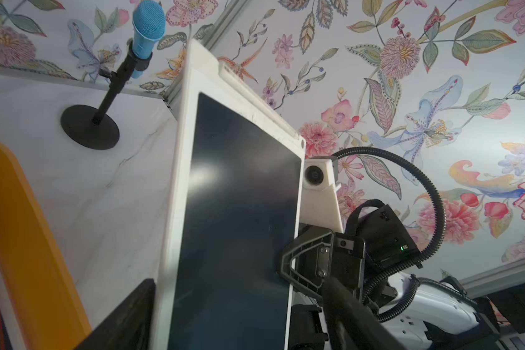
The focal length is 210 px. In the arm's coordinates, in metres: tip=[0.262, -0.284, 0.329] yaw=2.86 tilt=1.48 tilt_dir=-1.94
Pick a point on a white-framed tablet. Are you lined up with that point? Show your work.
White-framed tablet: pixel (224, 297)
Spot straight below the gripper: (205, 312)
Gap right in the image ≈ 0.010 m
Gap up in the image ≈ 0.011 m
Image right, in the arm's axes = (cos(yaw), sin(yaw)) = (cos(2.86), sin(2.86)) = (-0.961, 0.278)
Image up, in the arm's axes = (-sin(yaw), cos(yaw)) = (-0.278, -0.961)
Move = gap right * image right + gap up * image up = 0.010 * (-0.961, 0.278) + 0.011 * (-0.278, -0.961) = (-0.013, -0.008) m
New position = tip + move = (0.262, -0.284) + (-0.013, -0.008) = (0.249, -0.292) m
Distance to move = sqrt((-0.013)^2 + (-0.008)^2) = 0.015 m
Lined up (within 0.02 m)? 0.015 < 0.02, so yes
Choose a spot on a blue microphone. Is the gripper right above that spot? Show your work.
Blue microphone: pixel (147, 17)
Spot straight below the gripper: (205, 312)
Gap right in the image ≈ -0.169 m
Gap up in the image ≈ 0.333 m
Image right, in the arm's axes = (cos(yaw), sin(yaw)) = (cos(2.86), sin(2.86)) = (-0.961, 0.278)
Image up, in the arm's axes = (-sin(yaw), cos(yaw)) = (-0.278, -0.961)
Move = gap right * image right + gap up * image up = -0.169 * (-0.961, 0.278) + 0.333 * (-0.278, -0.961) = (0.070, -0.367) m
New position = tip + move = (0.262, -0.284) + (0.070, -0.367) = (0.332, -0.651) m
Distance to move = sqrt(0.070^2 + (-0.367)^2) = 0.374 m
Lined up (within 0.02 m)? 0.374 >= 0.02, so no
